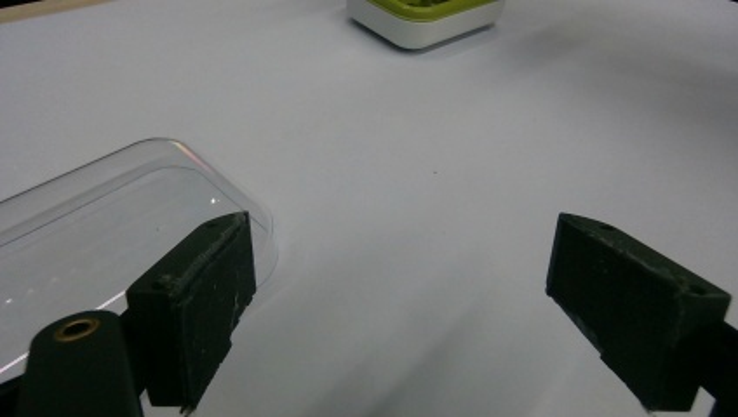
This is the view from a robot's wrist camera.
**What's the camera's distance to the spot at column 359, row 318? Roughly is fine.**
6 in.

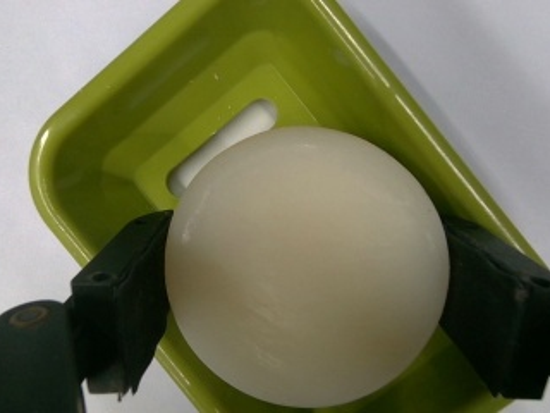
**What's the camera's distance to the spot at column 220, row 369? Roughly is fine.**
3 in.

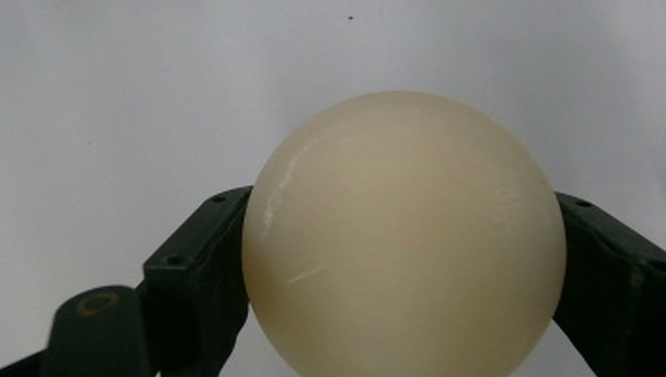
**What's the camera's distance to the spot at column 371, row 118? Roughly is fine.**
3 in.

